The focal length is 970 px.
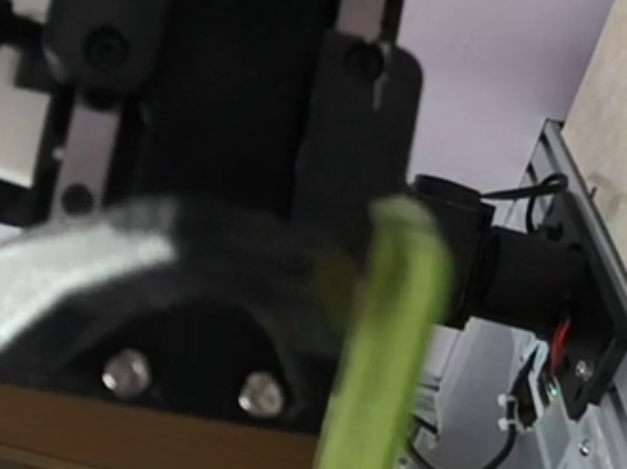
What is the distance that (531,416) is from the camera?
2.122 ft

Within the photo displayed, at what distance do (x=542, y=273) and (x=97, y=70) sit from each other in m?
0.48

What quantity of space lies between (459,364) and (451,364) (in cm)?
2.7

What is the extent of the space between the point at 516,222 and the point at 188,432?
1031 mm

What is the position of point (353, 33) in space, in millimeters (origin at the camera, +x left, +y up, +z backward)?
(-7, 39, -185)

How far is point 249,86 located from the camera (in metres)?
0.17

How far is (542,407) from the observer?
2.078 feet

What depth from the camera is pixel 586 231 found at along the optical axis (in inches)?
24.64

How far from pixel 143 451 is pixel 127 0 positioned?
5.225ft

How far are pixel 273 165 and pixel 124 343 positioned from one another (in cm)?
4.6

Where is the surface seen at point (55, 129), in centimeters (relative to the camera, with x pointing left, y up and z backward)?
(4.8, 2.0, -17.8)

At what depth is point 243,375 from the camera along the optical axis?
0.485 ft

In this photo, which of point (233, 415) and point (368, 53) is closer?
point (233, 415)

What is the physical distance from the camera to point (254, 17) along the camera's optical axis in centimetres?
17.5

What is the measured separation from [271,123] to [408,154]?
0.082 feet

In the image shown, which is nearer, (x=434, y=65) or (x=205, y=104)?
(x=205, y=104)

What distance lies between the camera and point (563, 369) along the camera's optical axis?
584 millimetres

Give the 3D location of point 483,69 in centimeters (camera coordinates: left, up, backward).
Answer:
(-13.9, 13.7, -78.4)

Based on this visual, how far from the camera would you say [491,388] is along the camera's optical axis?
75.6 centimetres

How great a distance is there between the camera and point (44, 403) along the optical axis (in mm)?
1673

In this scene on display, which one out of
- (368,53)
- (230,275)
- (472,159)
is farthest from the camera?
(472,159)

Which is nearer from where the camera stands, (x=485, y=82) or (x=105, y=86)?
(x=105, y=86)

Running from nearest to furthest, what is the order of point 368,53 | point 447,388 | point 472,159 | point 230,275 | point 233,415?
1. point 230,275
2. point 233,415
3. point 368,53
4. point 472,159
5. point 447,388
